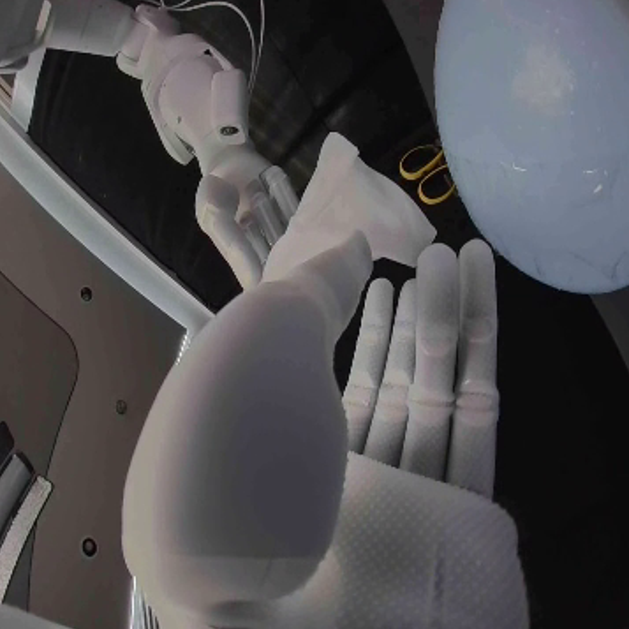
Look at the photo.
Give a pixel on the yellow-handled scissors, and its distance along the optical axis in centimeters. <430, 173>, 34.2 cm
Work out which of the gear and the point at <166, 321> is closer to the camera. No gear in view, so I can't say.
